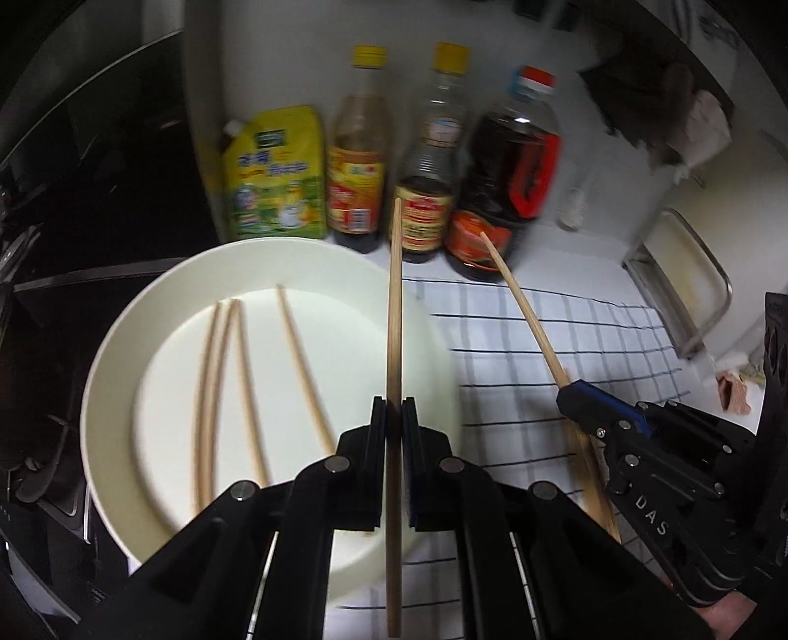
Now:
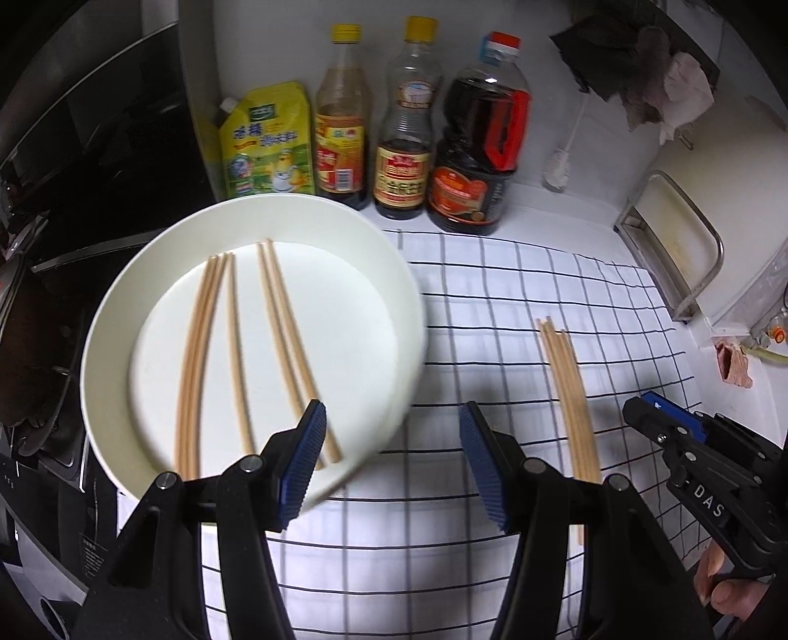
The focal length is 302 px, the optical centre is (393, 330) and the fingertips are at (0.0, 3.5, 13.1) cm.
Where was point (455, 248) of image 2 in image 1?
[476, 299]
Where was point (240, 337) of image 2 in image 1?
[253, 391]
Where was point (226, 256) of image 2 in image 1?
[234, 301]
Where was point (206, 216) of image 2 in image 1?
[211, 257]
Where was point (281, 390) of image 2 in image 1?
[303, 453]
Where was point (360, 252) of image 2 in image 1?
[384, 308]
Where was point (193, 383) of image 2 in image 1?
[205, 440]
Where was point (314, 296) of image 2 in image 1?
[331, 351]
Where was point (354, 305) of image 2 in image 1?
[377, 365]
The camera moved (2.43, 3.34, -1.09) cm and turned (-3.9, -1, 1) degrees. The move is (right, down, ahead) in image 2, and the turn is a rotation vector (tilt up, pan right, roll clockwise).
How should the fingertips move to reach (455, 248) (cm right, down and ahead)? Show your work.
In image 1: (476, 299)
Lens distortion: too large to triangulate
Estimated depth ≈ 32.1 cm
Right of the camera ≈ 6.9 cm
Down from the camera ≈ -9.1 cm
Offset = (right, down, depth) - fingertips = (6.9, -9.1, 32.1) - (0.0, 3.5, 13.1) = (6.9, -12.6, 19.0) cm
Between the fingers? no
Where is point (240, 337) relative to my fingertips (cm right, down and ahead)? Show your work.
In image 1: (253, 391)
Lens distortion: too large to triangulate
Estimated depth ≈ 23.5 cm
Right of the camera ≈ -13.0 cm
Down from the camera ≈ 0.6 cm
Offset = (right, down, depth) - fingertips = (-13.0, 0.6, 23.5) - (0.0, 3.5, 13.1) = (-13.0, -2.9, 10.4) cm
Between the fingers? no
